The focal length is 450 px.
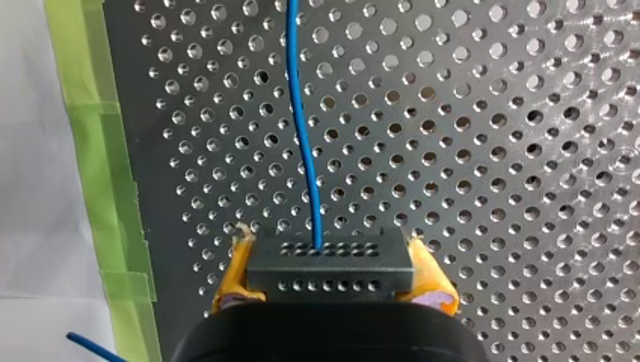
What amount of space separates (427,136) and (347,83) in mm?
59

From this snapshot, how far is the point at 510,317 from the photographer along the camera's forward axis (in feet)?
1.021

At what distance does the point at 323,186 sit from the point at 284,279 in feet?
0.629

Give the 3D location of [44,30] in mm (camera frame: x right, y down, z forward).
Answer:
(-180, -106, 296)

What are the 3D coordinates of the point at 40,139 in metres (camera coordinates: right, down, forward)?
(-0.201, -0.039, 0.325)

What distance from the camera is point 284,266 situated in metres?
0.111

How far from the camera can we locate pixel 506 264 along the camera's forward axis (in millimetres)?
299

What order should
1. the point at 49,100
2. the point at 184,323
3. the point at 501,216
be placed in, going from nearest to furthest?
the point at 501,216 < the point at 49,100 < the point at 184,323

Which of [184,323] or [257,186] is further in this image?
[184,323]

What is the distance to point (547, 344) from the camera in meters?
0.314

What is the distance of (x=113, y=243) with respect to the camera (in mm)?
340

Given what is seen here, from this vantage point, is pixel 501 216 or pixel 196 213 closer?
pixel 501 216

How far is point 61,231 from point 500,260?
31.9 centimetres

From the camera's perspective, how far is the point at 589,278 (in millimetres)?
294

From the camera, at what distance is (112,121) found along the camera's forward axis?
30.8 cm

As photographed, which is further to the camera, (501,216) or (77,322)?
(77,322)

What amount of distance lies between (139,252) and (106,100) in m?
0.112

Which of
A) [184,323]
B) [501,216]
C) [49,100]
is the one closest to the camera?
[501,216]

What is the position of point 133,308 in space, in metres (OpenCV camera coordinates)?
(-0.147, 0.090, 0.357)

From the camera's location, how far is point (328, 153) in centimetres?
29.2

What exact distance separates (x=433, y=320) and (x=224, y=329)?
3.6 centimetres

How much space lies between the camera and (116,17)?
0.285 metres

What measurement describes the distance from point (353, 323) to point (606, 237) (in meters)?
0.268
